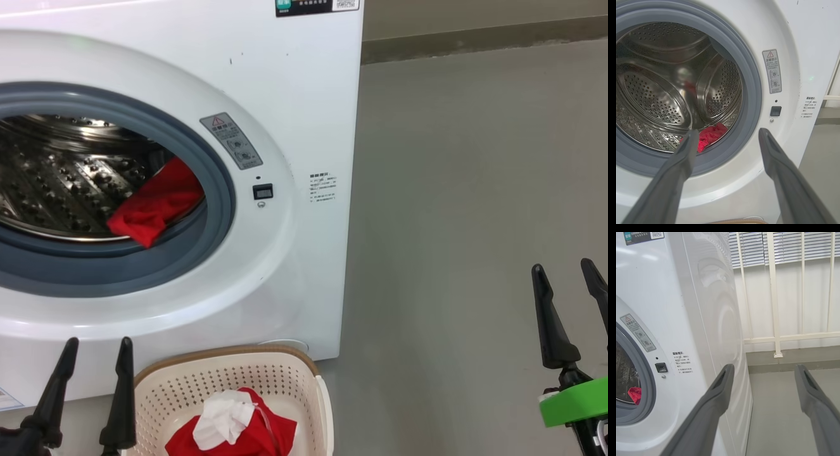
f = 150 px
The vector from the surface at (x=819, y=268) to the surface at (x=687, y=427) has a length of 138.5 cm.
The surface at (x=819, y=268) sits 108.5 cm from the camera.
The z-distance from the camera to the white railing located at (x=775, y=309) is 117.4 cm.
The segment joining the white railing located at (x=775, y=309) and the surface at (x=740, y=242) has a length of 54.1 cm.
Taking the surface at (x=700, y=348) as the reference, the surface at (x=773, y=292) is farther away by 80.4 cm.
